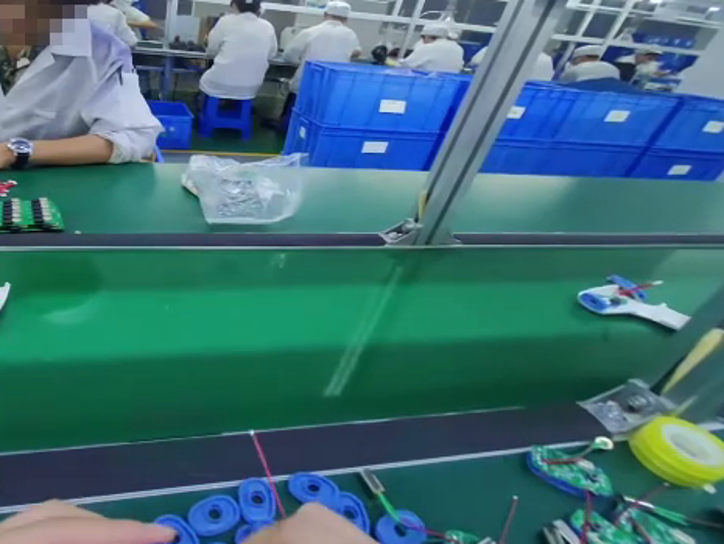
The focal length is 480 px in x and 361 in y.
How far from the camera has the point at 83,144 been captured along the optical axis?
29.11 inches

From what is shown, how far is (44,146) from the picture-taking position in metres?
0.705

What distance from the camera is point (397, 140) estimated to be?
206.6 centimetres

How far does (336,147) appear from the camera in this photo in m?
1.955

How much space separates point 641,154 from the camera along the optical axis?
2864 mm

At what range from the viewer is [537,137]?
2.406 metres

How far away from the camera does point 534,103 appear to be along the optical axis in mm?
2289

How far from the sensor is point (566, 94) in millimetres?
2289
